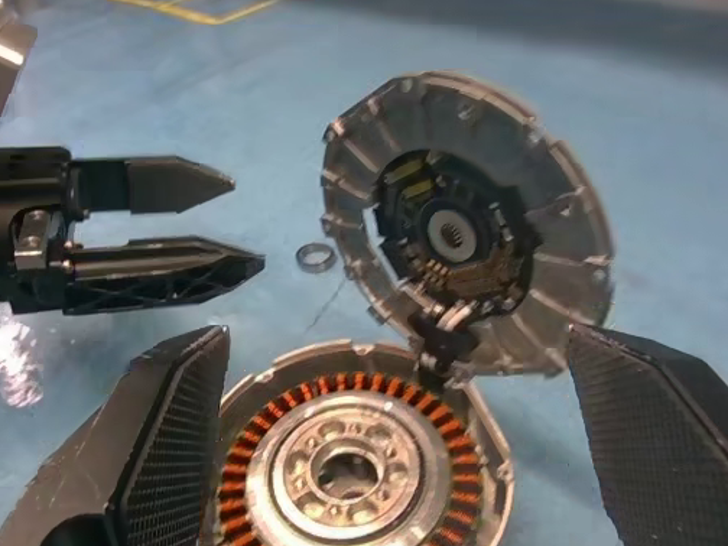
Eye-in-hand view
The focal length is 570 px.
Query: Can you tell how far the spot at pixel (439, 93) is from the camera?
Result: Around 14.2cm
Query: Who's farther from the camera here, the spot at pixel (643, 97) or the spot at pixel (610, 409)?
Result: The spot at pixel (643, 97)
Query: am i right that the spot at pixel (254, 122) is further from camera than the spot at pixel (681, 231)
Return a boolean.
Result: True
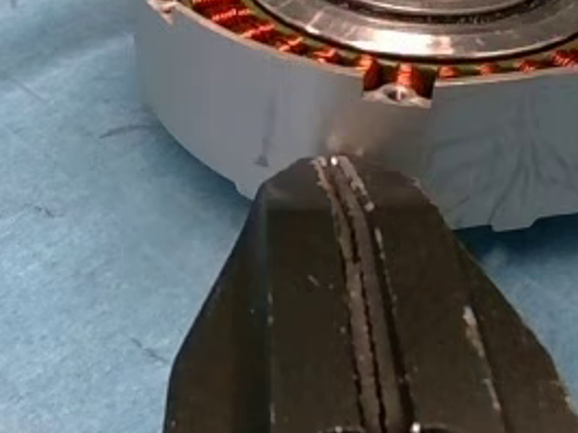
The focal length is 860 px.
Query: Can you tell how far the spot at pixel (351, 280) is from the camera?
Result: Around 7.5cm
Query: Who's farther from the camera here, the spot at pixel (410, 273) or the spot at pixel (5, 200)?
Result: The spot at pixel (5, 200)
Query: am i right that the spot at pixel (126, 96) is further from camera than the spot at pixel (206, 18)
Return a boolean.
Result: True
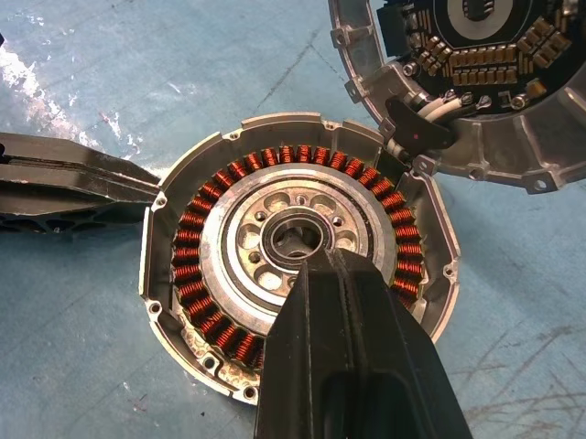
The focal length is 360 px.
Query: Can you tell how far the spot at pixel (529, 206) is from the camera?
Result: Around 15.8cm
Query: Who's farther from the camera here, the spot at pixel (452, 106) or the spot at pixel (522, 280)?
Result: The spot at pixel (522, 280)
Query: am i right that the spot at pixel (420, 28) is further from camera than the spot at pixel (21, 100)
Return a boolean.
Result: False
